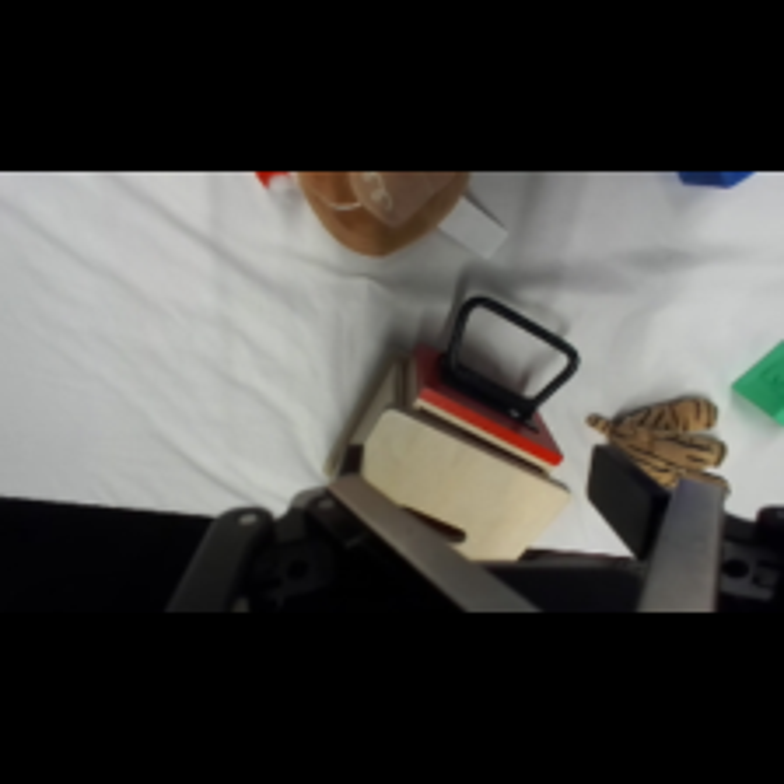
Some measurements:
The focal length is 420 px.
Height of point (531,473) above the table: 0.106 m
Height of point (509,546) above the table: 0.109 m
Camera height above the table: 0.357 m
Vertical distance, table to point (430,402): 0.096 m
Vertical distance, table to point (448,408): 0.096 m
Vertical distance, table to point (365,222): 0.072 m
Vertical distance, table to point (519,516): 0.109 m
